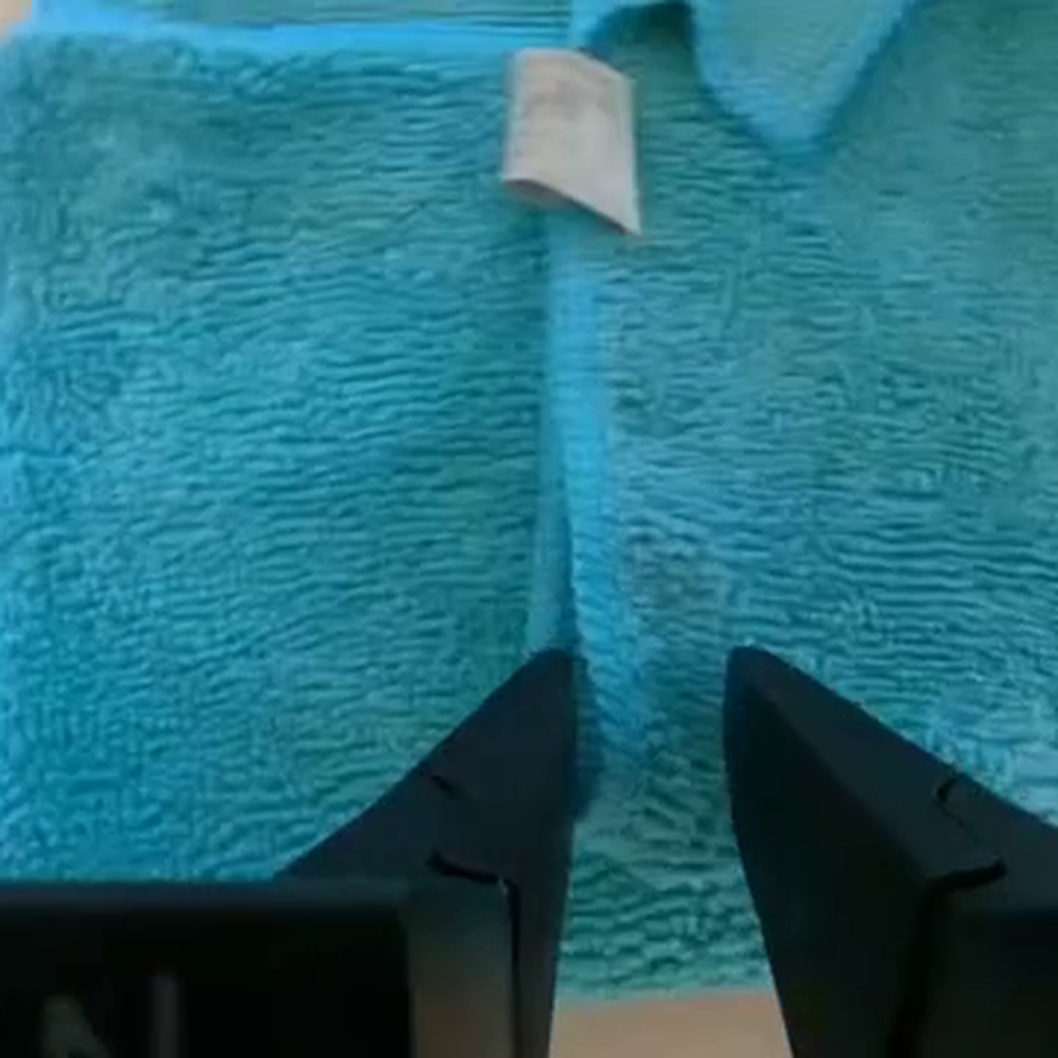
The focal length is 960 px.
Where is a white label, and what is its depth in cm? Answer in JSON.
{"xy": [571, 139], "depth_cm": 12.7}
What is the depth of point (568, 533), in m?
0.119
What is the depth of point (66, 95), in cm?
12.2
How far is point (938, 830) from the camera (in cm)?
6.4
